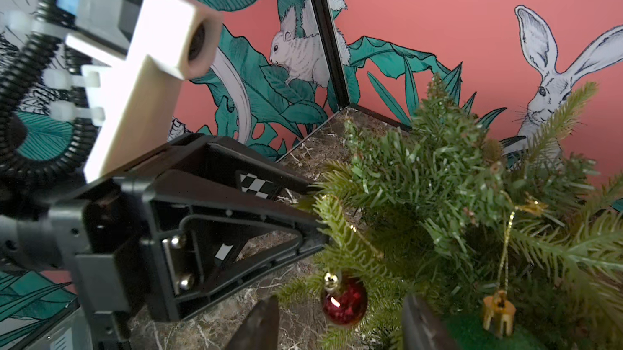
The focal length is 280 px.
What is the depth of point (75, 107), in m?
0.13
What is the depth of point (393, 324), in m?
0.17
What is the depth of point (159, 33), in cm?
11.4
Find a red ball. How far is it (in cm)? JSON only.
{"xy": [343, 300], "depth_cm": 15.9}
